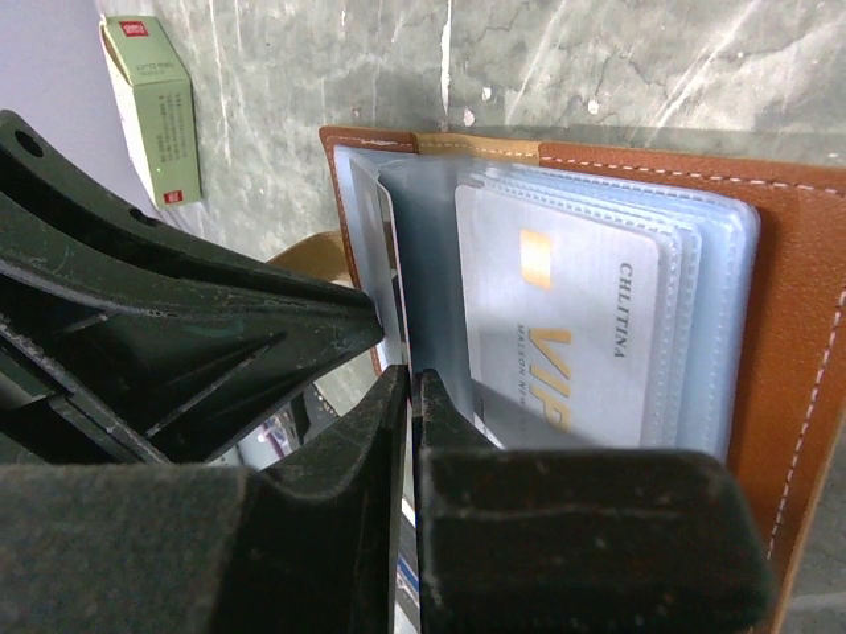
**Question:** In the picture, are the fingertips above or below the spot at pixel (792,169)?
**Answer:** below

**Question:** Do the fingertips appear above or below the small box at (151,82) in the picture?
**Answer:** below

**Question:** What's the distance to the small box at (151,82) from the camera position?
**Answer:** 28.7 cm

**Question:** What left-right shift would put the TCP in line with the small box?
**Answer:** left: 15.5 cm

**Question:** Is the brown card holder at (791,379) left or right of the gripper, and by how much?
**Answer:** right: 5.7 cm

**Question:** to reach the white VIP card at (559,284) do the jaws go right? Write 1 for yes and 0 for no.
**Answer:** 1

